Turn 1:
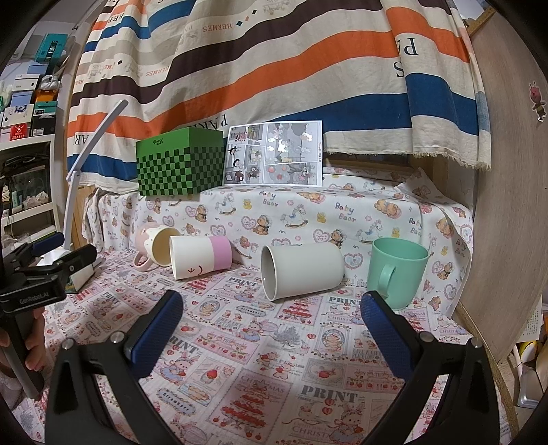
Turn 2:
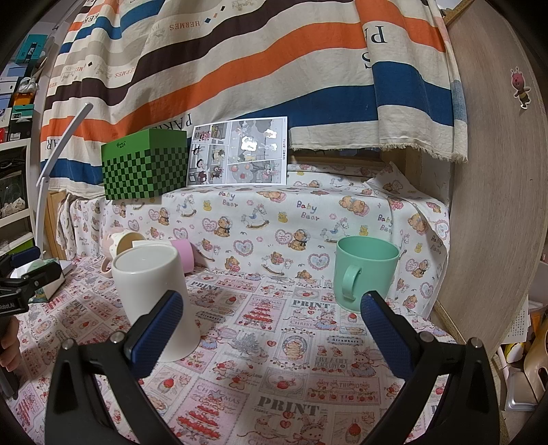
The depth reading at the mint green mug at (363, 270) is 9.3 inches.
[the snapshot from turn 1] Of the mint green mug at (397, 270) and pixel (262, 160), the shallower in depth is the mint green mug at (397, 270).
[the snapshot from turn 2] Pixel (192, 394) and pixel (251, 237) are 10.3 inches apart.
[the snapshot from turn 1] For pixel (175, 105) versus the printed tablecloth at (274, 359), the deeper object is pixel (175, 105).
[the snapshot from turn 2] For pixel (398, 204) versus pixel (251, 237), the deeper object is pixel (251, 237).
